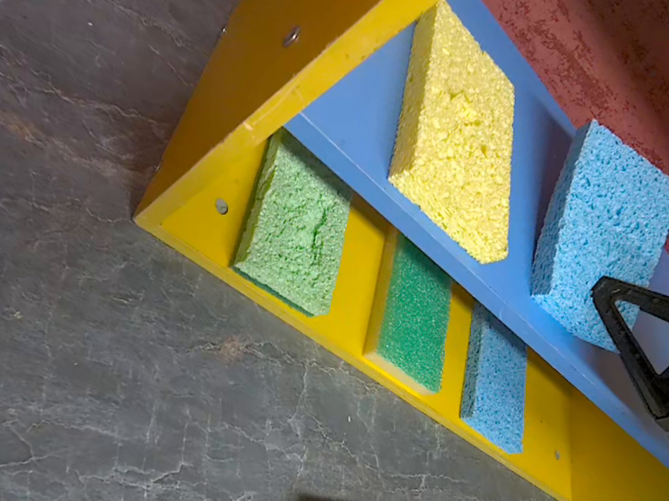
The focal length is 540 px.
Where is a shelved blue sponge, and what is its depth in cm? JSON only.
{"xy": [614, 199], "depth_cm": 34.1}
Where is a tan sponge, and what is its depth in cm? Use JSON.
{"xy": [448, 171], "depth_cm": 26.0}
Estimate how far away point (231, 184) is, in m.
0.358
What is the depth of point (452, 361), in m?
0.477
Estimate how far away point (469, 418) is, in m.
0.460
